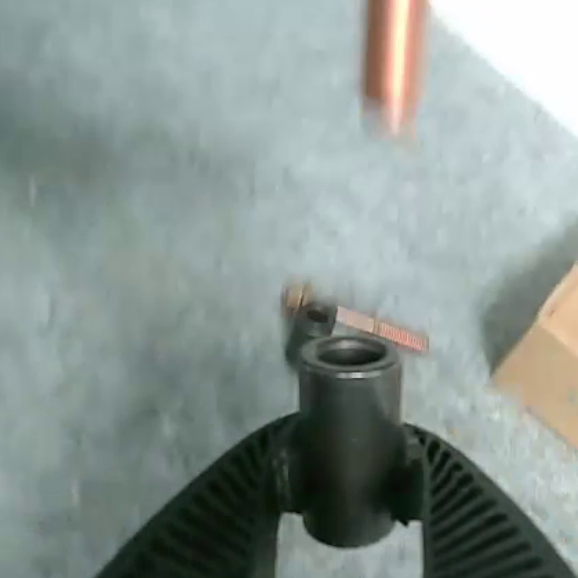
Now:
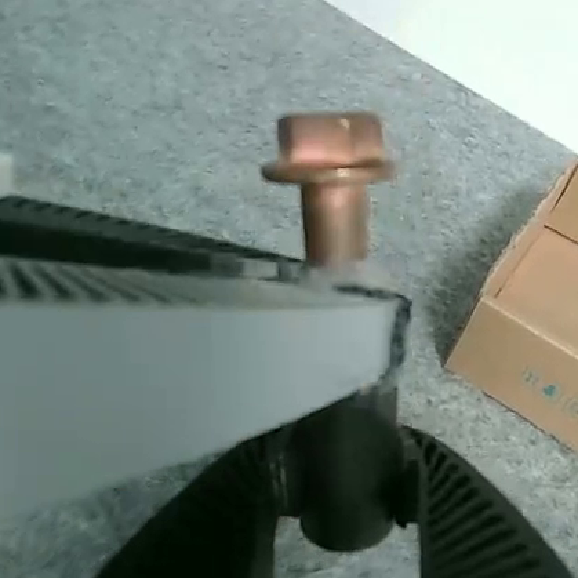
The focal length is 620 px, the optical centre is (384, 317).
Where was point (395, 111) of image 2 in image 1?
[474, 122]
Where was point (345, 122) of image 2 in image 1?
moved
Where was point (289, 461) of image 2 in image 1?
on the gripper
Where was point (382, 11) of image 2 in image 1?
[474, 25]
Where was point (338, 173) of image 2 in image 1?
moved
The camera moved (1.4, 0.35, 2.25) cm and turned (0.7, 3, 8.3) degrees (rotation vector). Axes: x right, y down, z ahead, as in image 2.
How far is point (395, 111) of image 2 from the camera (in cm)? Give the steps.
Match in image 1: (474, 122)
Lens distortion: small
With the camera's turn undone = (474, 122) rotated by (-0.7, -3, -8.3) degrees = (413, 123)
Parallax in x = 413 − 395 = 18 px
Pixels from centre = 413 − 384 = 29 px
Depth = (focal length × move right − pixels from centre × move ahead) ÷ parallax = (620 × 1.4 − 29 × 2.25) ÷ 18 = (868 − 65.25) ÷ 18 = 802.75 ÷ 18 = 44.6 cm
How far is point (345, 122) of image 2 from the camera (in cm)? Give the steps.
Match in image 1: it moved, so can't triangulate
Depth ≈ 9.9 cm
